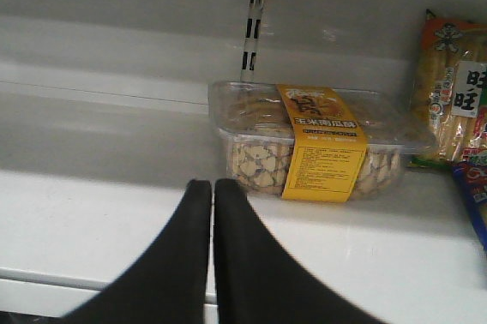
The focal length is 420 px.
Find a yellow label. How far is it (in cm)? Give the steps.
Location: (307, 139)
Edge pixels: (294, 144), (367, 141)
Span in pixels = sqrt((367 - 294)**2 + (144 - 141)**2) = 73 px
Physical span ~ 7.3 cm
Distance from the camera = focal length * physical span / span in pixels = 420 * 7.3 / 73 = 42.0 cm
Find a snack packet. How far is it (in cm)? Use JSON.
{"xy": [453, 93], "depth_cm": 54.4}
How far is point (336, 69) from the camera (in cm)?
62.3
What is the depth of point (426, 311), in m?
0.357
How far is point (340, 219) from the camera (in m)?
0.453
